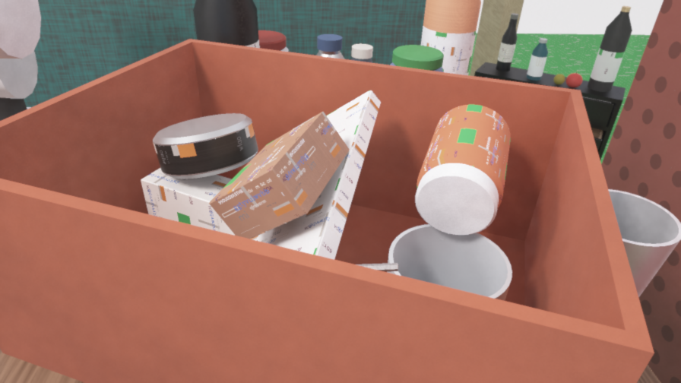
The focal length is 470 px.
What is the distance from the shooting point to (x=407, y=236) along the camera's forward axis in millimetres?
371

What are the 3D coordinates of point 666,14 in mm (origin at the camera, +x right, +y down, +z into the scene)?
(516, -281, 749)

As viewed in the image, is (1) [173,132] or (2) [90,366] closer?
(2) [90,366]

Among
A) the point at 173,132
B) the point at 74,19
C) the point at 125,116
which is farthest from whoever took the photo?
the point at 74,19

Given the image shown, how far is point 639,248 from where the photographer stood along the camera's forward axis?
33.4 centimetres

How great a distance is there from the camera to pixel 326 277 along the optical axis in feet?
0.707

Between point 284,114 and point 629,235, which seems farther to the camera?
point 284,114

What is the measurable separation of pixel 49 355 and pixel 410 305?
29.0 centimetres

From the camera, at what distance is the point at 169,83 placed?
48.9cm

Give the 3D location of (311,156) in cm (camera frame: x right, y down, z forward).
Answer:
(-2.0, -2.5, 33.0)

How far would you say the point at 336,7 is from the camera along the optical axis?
0.919m

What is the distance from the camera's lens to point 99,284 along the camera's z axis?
278 mm

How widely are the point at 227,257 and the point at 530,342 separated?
141 mm

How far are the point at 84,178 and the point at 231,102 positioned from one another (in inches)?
7.28

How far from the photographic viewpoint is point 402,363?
22.9 cm

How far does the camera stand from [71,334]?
0.321 m

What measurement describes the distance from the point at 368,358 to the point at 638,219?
0.285 m

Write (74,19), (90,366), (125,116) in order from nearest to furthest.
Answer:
(90,366) < (125,116) < (74,19)

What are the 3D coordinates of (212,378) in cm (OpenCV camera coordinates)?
(-7.9, 11.5, 29.1)

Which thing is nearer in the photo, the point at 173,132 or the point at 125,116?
the point at 173,132

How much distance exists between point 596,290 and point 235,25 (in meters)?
0.473

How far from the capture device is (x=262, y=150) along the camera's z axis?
1.252ft

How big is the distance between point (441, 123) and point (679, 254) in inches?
22.31
